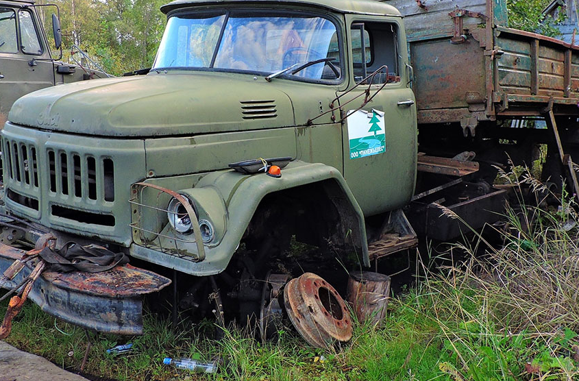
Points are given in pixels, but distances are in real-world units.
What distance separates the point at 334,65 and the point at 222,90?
100cm

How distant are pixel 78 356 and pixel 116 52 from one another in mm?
31186

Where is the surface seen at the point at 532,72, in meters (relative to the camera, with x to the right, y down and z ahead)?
(2.25, -1.10, 6.08)

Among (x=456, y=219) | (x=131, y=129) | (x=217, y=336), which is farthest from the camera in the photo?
(x=456, y=219)

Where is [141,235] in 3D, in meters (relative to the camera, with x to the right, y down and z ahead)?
(-0.82, 0.25, 3.58)

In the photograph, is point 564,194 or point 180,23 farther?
point 564,194

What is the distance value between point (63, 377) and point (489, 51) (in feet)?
13.2

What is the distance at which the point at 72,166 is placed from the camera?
3.66 m

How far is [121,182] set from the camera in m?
3.52

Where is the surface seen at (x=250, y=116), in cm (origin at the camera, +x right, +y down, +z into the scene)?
(-25, -46, 407)

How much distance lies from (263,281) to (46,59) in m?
5.81

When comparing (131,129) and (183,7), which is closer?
(131,129)

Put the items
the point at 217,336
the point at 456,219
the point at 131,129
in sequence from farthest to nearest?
the point at 456,219
the point at 217,336
the point at 131,129

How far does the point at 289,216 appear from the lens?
4541 millimetres

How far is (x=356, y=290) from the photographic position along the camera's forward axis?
4.53 meters

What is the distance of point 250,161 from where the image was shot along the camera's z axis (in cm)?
381

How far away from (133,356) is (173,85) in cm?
174

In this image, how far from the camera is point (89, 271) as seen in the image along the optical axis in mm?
3464

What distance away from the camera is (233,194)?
11.8 ft

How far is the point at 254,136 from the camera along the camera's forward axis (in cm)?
409

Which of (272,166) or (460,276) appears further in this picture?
(460,276)

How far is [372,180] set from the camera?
4961 mm

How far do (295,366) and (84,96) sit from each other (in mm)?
2029
